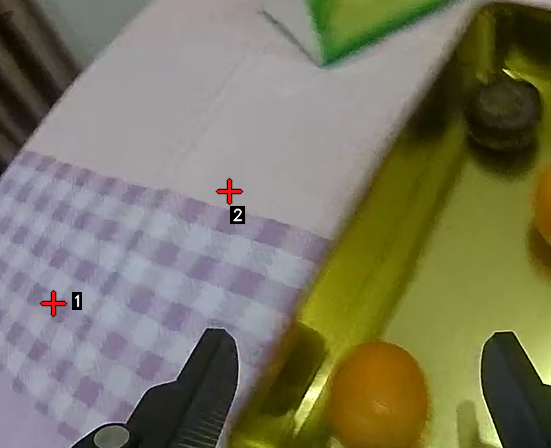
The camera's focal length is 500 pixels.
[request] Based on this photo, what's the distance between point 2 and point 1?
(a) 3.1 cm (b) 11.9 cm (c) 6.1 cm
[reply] (b)
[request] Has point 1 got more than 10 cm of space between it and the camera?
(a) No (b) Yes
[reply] (b)
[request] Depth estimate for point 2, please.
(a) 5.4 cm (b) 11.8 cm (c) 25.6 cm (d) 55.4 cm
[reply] (c)
